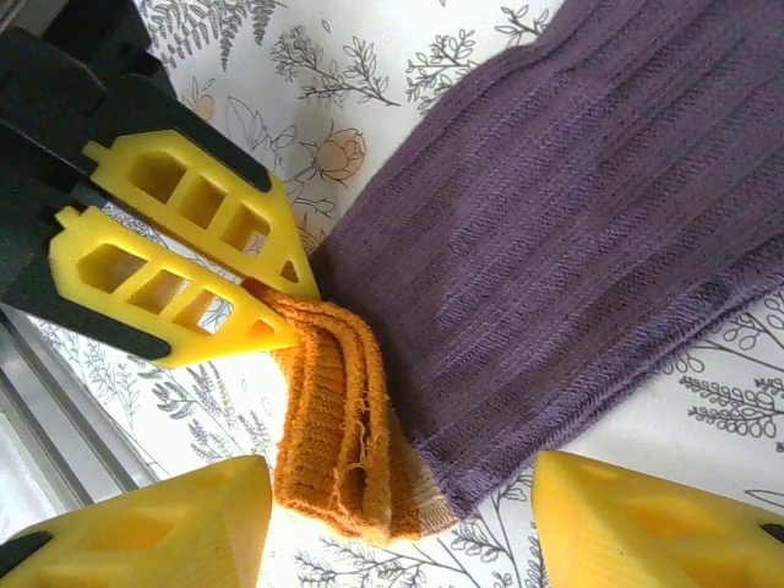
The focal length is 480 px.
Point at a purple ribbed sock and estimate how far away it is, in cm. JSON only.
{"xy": [578, 213], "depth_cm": 11.0}
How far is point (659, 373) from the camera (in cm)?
10.6
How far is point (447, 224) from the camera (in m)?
0.13
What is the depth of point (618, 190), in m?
0.11
